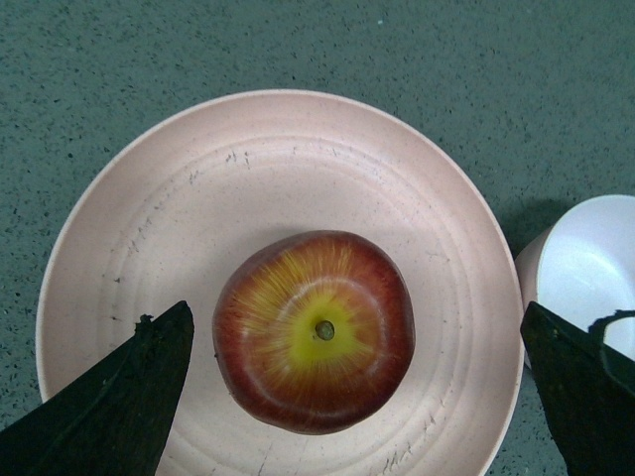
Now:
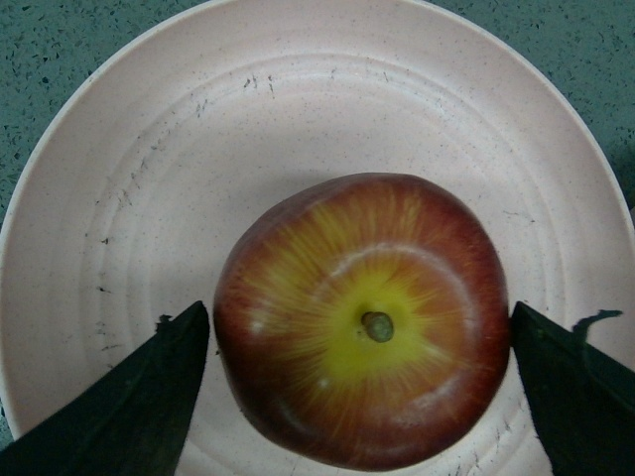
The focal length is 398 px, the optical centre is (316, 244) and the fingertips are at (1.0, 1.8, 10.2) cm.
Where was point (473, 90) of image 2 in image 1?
[400, 162]
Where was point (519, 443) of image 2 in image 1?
[441, 432]
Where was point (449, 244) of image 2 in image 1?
[369, 277]
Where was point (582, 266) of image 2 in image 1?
[484, 293]
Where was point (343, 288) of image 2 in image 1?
[302, 305]
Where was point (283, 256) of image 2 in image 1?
[264, 285]
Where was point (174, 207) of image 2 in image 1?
[171, 253]
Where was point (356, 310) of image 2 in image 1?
[311, 319]
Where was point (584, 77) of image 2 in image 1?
[487, 150]
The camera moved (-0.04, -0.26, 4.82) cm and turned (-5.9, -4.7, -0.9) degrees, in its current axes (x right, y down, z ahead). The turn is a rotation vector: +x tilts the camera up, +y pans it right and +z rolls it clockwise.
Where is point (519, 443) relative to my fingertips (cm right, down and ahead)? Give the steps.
Same point in image 1: (441, 432)
Lens distortion: small
With the camera's turn undone = (441, 432) rotated by (5.9, 4.7, 0.9) degrees = (469, 391)
Parallax in y = 391 - 443 = -52 px
Pixels from centre = 391 - 244 = 147 px
Depth = (focal length · move down - pixels from centre · move ahead) / parallax = (398 · (-0.26) - 147 · 4.82) / (-52) = (-103.48 - 708.54) / (-52) = -812.02 / (-52) = 15.6 cm
Right of the camera ≈ 8.1 cm
Down from the camera ≈ 7.9 cm
Offset = (right, down, depth) - fingertips = (8.1, 7.9, 15.6) - (1.0, 1.8, 10.2) = (7.1, 6.1, 5.4) cm
Would the fingertips close on that exact spot? no
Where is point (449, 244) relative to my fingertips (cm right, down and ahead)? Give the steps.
Same point in image 1: (369, 277)
Lens distortion: small
With the camera's turn undone = (369, 277) rotated by (5.9, 4.7, 0.9) degrees = (402, 237)
Parallax in x = 402 - 449 = -47 px
Pixels from centre = 402 - 316 = 86 px
Depth = (focal length · move right - pixels from centre · move ahead) / parallax = (398 · (-0.04) - 86 · 4.82) / (-47) = (-15.92 - 414.52) / (-47) = -430.44 / (-47) = 9.2 cm
Right of the camera = (x - centre x) · depth / focal length = (449 - 316) · 9.2 / 398 = 3.1 cm
Down from the camera = (y - centre y) · depth / focal length = (244 - 244) · 9.2 / 398 = 0.0 cm
Offset = (right, down, depth) - fingertips = (3.1, 0.0, 9.2) - (1.0, 1.8, 10.2) = (2.1, -1.8, -1.0) cm
Would the fingertips close on that exact spot? no
